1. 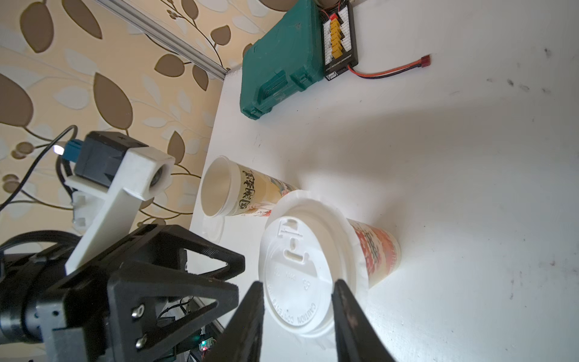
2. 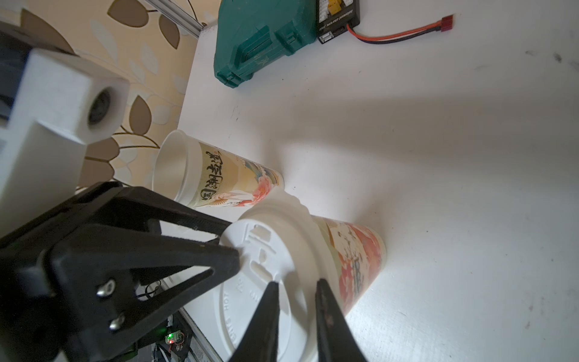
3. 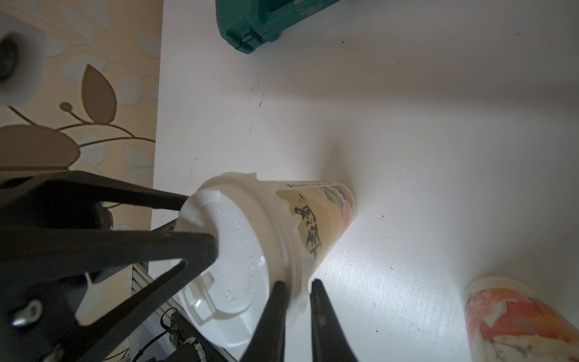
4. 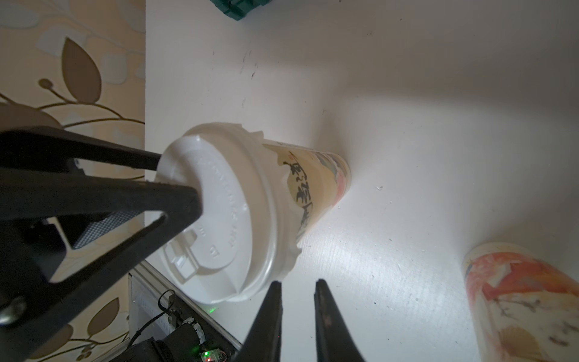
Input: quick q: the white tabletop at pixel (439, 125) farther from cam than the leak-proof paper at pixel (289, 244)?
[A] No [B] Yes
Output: B
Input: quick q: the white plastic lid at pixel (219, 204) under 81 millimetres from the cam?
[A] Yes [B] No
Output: B
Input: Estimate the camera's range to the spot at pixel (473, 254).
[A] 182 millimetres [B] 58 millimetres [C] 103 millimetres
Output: A
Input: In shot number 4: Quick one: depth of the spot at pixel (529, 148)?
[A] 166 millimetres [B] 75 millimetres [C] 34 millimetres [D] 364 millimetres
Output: A
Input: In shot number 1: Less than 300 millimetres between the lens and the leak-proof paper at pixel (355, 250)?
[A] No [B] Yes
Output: B
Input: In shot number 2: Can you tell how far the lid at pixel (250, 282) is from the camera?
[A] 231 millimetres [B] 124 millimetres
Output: B
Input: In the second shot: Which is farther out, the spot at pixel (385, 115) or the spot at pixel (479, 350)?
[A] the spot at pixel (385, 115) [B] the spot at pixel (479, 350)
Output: A
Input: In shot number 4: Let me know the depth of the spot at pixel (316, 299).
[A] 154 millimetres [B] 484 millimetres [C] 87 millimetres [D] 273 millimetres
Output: C
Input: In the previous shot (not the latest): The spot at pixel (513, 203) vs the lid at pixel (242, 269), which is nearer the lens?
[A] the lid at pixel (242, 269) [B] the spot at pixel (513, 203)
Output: A
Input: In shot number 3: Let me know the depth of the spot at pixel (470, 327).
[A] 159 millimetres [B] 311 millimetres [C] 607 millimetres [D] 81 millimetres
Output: A
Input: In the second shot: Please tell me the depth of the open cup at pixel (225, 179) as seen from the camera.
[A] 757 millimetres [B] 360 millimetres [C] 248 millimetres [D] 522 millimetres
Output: C
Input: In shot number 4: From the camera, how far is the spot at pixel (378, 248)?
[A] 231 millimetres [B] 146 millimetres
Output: A
